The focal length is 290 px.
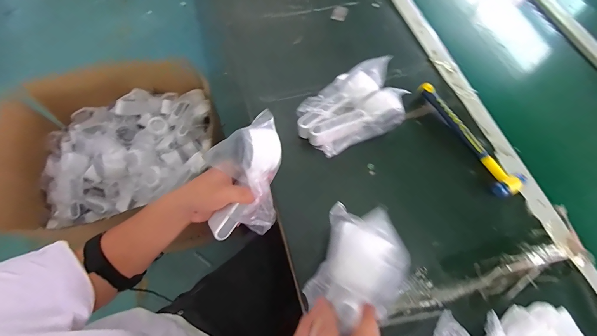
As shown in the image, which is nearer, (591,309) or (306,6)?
(591,309)

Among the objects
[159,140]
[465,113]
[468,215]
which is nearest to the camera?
[468,215]

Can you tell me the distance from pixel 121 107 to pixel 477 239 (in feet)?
2.847

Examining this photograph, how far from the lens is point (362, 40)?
2.133 feet

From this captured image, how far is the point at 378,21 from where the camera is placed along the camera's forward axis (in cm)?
66.9

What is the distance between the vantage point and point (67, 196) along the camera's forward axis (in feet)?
2.272

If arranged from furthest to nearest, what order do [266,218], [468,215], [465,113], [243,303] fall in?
[243,303]
[465,113]
[468,215]
[266,218]

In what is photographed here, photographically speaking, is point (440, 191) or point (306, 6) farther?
point (306, 6)

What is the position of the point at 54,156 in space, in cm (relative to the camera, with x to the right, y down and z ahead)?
(-67.6, -3.2, 80.6)

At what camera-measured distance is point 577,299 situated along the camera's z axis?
411 millimetres

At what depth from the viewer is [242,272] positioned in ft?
2.124

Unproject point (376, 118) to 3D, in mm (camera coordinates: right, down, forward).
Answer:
(135, -86, 503)

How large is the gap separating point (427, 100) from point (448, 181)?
173 millimetres

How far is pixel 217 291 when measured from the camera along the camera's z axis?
2.009 feet

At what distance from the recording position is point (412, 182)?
52.6cm

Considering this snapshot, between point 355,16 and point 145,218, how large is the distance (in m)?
0.619

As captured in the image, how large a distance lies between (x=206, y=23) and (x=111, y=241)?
1888 mm

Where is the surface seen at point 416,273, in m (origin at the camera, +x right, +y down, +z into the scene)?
(0.178, 0.159, 0.438)

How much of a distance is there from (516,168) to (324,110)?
1.138 feet

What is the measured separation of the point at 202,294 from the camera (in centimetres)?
59.9

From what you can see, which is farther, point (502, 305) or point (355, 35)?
point (355, 35)

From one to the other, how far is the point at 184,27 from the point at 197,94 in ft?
4.250

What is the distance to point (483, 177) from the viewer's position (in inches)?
19.05
